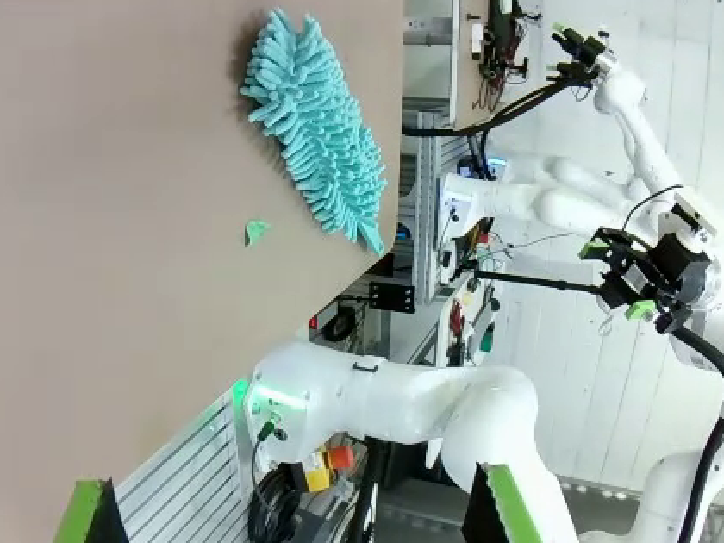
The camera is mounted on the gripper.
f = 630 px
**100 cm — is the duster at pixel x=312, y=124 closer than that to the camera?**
Yep.

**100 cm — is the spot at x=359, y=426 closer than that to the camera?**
Yep.

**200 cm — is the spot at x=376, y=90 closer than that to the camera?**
Yep.

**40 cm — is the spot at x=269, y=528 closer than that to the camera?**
Nope.

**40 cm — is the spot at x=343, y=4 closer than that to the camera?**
Nope.

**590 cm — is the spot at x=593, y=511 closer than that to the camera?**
Yep.

